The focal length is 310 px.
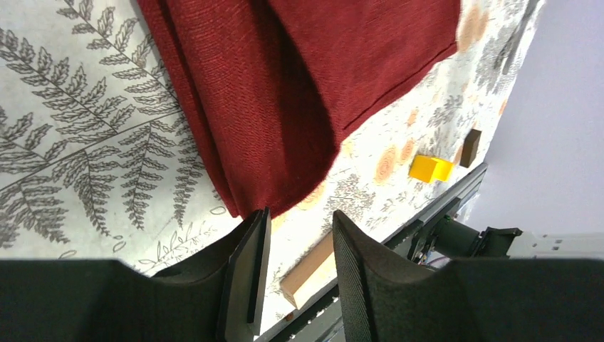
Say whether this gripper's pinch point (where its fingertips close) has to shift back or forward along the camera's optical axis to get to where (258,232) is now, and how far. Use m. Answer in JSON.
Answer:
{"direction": "back", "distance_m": 0.034}

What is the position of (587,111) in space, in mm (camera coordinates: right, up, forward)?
(555, 122, 591)

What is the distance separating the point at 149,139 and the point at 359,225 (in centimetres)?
22.0

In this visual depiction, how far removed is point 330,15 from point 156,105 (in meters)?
0.091

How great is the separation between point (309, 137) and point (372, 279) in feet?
0.367

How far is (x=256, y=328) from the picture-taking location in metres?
0.111

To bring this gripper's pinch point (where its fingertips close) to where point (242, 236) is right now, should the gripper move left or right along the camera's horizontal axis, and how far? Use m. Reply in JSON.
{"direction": "left", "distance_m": 0.018}

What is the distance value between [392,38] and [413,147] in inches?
5.70

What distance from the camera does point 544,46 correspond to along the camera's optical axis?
605 mm

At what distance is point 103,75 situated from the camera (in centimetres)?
9.6

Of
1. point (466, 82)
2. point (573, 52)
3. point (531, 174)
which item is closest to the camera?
point (466, 82)

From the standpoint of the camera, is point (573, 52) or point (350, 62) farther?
point (573, 52)

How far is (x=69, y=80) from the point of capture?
0.090 metres

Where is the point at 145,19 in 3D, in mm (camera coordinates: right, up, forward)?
(-50, 49, 96)

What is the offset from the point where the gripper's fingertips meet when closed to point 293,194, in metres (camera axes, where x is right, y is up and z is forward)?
(-0.004, 0.007, 0.031)

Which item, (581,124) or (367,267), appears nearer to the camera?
(367,267)

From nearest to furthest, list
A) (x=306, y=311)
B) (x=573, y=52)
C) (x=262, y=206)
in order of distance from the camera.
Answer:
(x=262, y=206)
(x=306, y=311)
(x=573, y=52)

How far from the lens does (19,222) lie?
9.5 centimetres

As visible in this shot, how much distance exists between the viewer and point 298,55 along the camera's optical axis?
0.141 meters

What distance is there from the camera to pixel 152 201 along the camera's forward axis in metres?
0.125

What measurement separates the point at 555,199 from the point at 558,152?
108mm

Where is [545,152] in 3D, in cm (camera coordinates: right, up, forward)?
(52.4, 4.6, 65.4)

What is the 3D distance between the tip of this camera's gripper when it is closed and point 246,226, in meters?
0.038

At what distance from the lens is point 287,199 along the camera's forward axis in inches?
7.06

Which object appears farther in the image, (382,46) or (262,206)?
(382,46)

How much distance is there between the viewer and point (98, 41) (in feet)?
0.302

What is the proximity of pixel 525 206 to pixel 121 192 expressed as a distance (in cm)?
84.0
